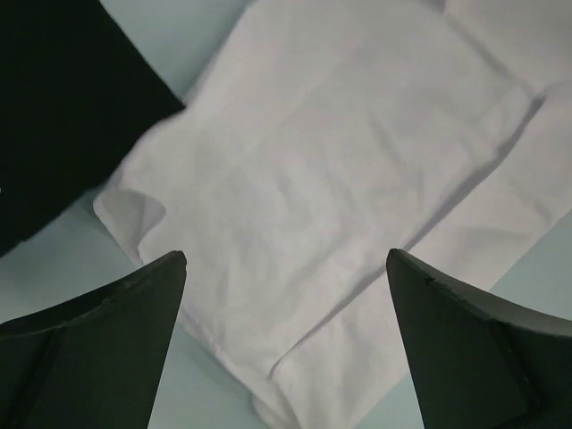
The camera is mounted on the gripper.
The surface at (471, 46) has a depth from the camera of 337 millimetres.
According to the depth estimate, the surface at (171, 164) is 278 millimetres from the camera.
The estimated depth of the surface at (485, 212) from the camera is 354 millimetres.
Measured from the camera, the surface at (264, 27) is 290 millimetres away.
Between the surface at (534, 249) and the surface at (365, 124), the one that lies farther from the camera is the surface at (534, 249).
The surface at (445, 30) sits 331 millimetres from the camera.
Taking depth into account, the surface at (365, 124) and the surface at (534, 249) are 233 millimetres apart.
